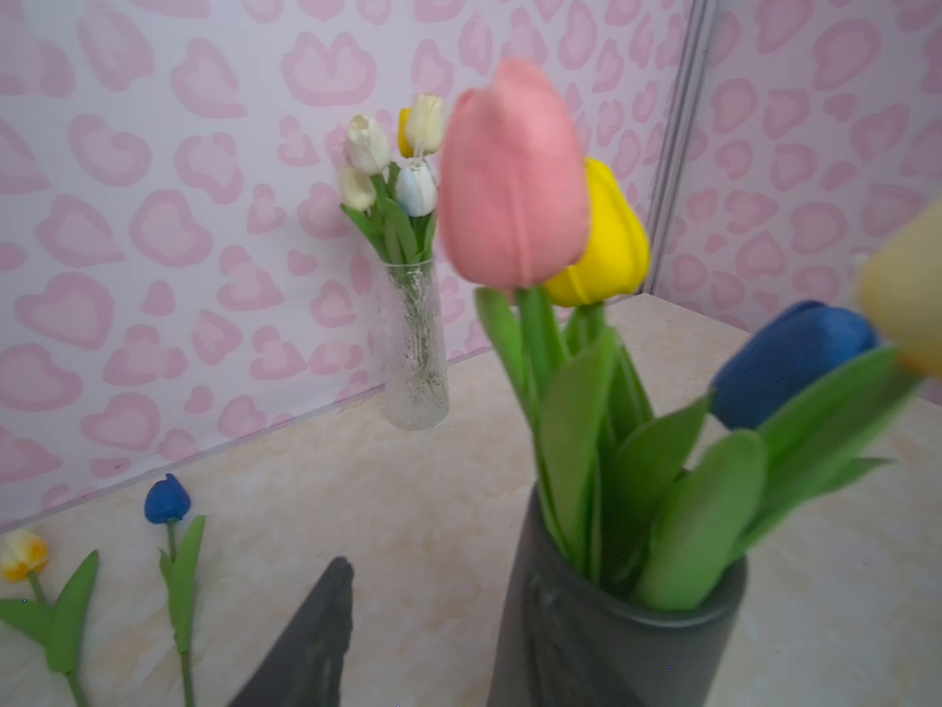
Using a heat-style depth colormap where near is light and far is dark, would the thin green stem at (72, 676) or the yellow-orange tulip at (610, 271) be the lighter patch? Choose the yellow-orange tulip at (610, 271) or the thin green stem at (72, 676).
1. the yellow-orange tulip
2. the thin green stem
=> 1
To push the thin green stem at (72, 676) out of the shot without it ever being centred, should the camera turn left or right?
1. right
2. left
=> 1
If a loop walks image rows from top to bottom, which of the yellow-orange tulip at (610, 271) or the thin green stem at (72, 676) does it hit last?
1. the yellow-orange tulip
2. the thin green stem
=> 2
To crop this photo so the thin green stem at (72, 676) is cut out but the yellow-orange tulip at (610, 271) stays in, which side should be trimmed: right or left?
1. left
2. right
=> 1
